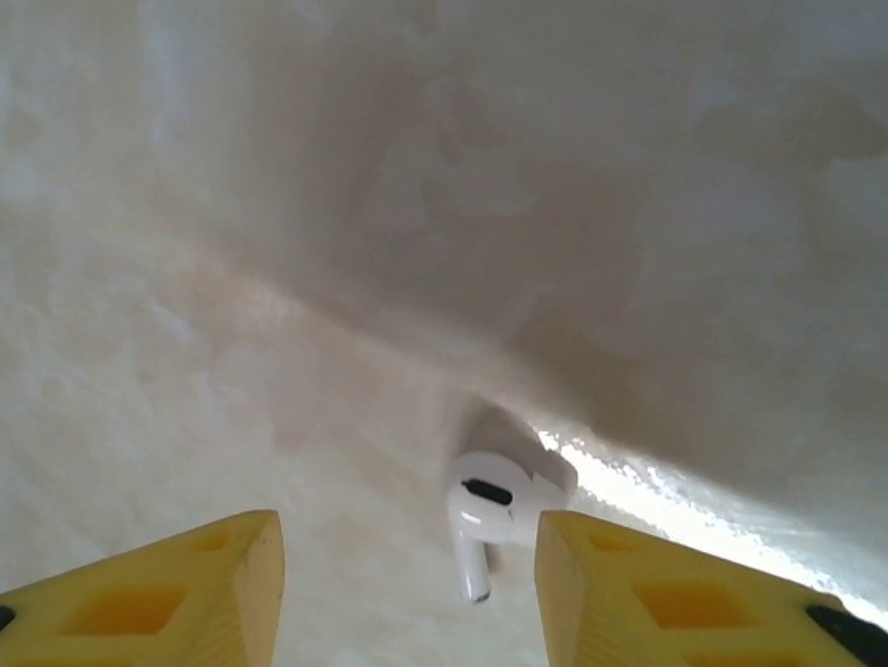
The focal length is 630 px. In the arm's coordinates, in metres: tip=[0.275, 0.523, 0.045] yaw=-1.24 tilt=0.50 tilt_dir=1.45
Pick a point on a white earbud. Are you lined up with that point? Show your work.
White earbud: pixel (495, 500)
Going straight down, the gripper lands at: (468, 468)
Error right in the image ≈ 0.006 m
Error up in the image ≈ -0.003 m
Image right, in the arm's axes = (cos(yaw), sin(yaw)) = (cos(-1.24), sin(-1.24)) = (0.325, -0.946)
Image up, in the arm's axes = (-sin(yaw), cos(yaw)) = (0.946, 0.325)
Move = error right · image right + error up · image up = 0.006 · (0.325, -0.946) + (-0.003) · (0.946, 0.325) = (-0.001, -0.007) m
Goal = tip + move = (0.275, 0.523) + (-0.001, -0.007) = (0.274, 0.516) m
Length of the move = √((-0.001)² + (-0.007)²) = 0.007 m
Lined up (within 0.02 m)? 0.007 < 0.02, so yes
